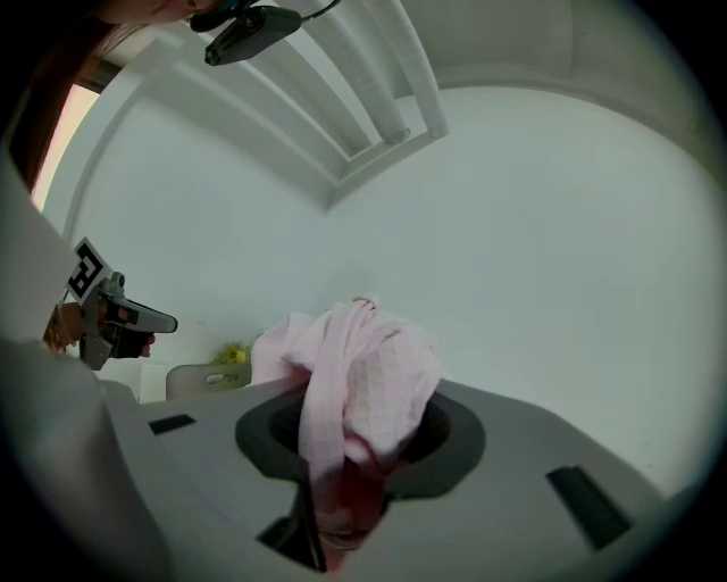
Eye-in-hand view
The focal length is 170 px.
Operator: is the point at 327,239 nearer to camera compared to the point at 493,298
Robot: no
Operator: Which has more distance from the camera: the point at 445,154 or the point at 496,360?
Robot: point at 445,154
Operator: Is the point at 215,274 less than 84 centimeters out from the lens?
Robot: yes
